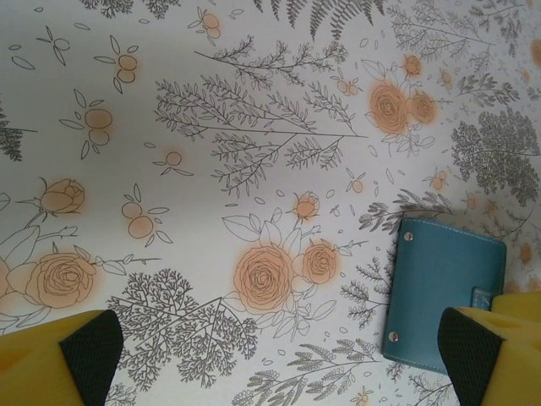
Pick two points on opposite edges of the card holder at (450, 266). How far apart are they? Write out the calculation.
Physical span: about 7.2 cm
Edges: (391, 290), (489, 304)
Apparent span = sqrt((489 - 391)^2 + (304 - 290)^2) = 99 px
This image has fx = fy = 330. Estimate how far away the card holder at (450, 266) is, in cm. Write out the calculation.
Distance = focal length * physical span / apparent span = 330 * 7.2 / 99 = 24.0 cm
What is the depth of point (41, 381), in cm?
6.4
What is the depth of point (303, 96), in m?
0.233
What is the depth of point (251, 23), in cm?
22.2
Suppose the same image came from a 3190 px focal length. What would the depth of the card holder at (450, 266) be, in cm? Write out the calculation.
Distance = focal length * physical span / apparent span = 3190 * 7.2 / 99 = 232.0 cm
